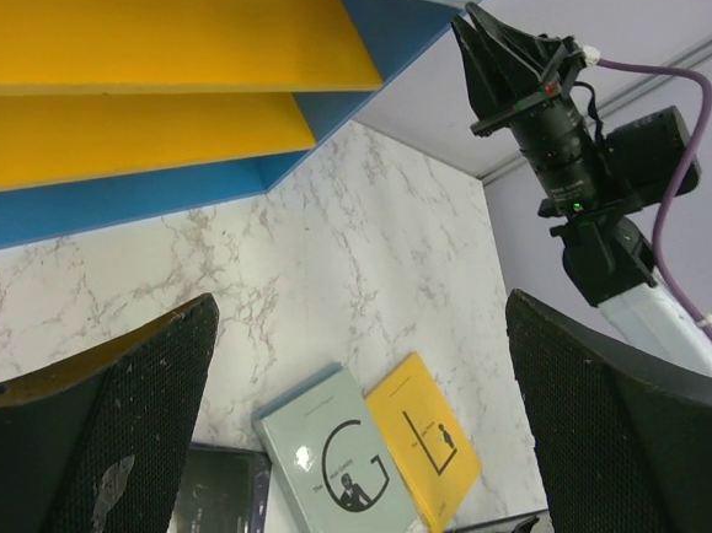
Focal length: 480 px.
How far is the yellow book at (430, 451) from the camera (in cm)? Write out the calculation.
True size ≈ 21.5 cm
Endpoints: (387, 376), (459, 502)
Size in pixels = √((459 − 387)² + (502 − 376)²) = 145 px
Depth = focal length × true size ÷ size in pixels = 480 × 21.5 ÷ 145 = 71.2 cm
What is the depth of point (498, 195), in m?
1.155
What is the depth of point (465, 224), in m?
1.045
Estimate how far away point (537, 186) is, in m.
1.084
